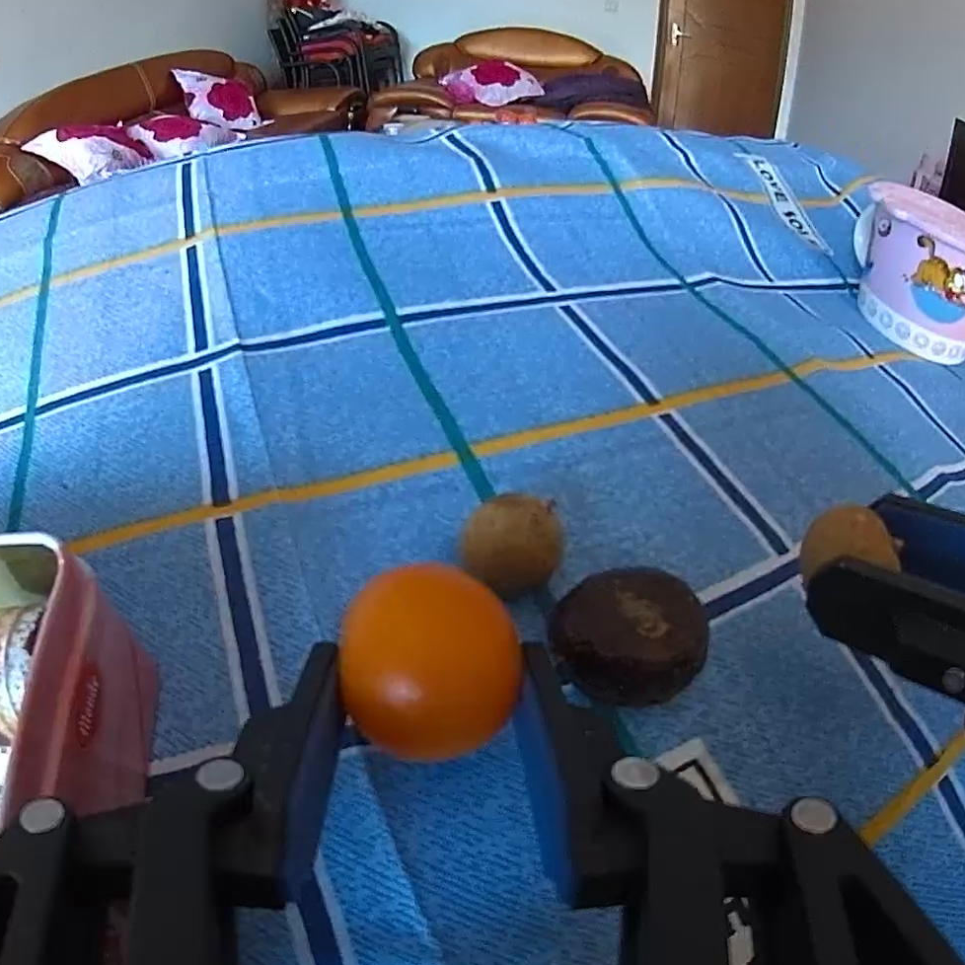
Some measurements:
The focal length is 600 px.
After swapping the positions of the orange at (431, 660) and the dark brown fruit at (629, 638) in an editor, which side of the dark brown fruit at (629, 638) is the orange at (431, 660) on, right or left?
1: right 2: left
1
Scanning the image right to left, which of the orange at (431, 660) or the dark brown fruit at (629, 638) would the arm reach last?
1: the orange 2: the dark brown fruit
1
